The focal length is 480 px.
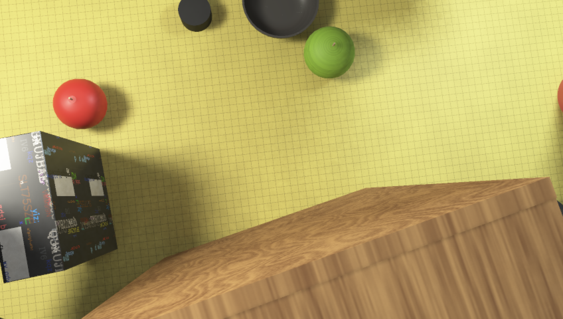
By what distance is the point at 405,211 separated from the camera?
0.341 m

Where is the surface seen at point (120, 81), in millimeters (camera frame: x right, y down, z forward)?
(-241, -117, 723)

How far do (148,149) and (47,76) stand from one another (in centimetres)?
18.4

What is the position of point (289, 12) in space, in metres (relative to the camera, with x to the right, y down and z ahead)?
(0.013, -0.226, 0.744)

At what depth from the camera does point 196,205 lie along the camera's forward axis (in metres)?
0.717

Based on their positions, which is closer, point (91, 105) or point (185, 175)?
point (91, 105)

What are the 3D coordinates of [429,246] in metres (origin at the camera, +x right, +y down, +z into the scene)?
(0.085, 0.049, 0.276)

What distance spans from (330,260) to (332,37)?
1.540 ft

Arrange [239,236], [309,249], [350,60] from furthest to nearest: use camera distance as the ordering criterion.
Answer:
[350,60] → [239,236] → [309,249]

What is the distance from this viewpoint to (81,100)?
654 mm

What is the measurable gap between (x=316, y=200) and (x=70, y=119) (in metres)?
0.367

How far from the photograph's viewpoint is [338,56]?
0.679m

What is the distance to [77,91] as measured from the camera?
2.148 ft

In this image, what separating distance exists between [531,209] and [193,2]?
0.572 metres

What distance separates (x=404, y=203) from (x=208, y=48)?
45.2cm

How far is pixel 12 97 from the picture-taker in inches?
28.00

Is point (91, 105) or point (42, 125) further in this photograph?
point (42, 125)

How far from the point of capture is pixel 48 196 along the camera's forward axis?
0.506 metres

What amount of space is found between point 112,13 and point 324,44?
325mm

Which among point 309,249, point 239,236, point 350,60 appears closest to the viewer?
point 309,249

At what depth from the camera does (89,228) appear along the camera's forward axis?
604 mm

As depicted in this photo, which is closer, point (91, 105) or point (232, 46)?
point (91, 105)

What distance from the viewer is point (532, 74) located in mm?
766
